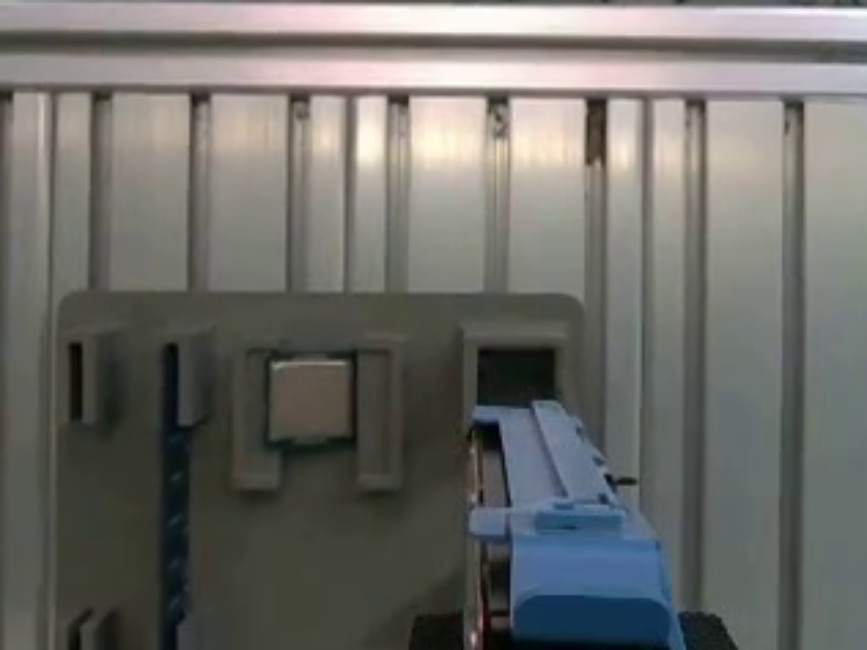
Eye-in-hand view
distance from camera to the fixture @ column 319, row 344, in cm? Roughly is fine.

Roughly 43 centimetres.

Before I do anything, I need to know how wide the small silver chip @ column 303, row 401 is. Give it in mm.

Roughly 31 millimetres.

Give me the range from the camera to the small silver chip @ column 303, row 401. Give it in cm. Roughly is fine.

Roughly 42 centimetres.

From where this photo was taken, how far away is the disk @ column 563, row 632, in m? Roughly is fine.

Roughly 0.13 metres.

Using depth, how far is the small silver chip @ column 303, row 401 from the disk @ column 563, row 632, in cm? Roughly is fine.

Roughly 30 centimetres.

